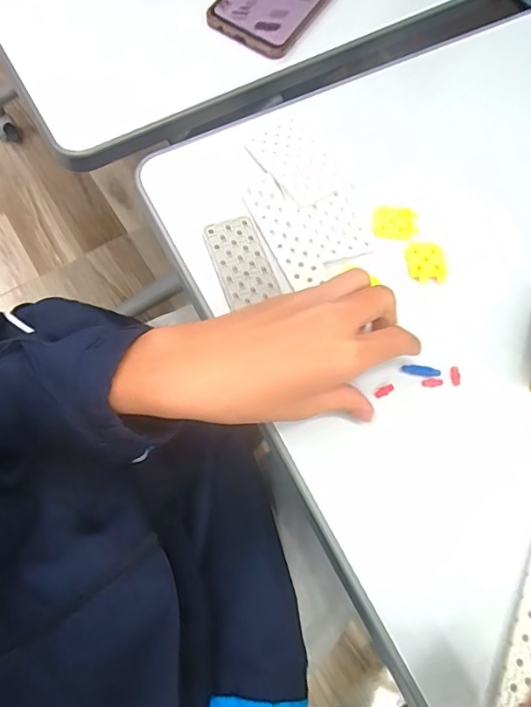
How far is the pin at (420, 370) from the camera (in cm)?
33.3
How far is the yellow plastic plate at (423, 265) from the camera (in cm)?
35.7
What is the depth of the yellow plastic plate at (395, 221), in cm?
36.5
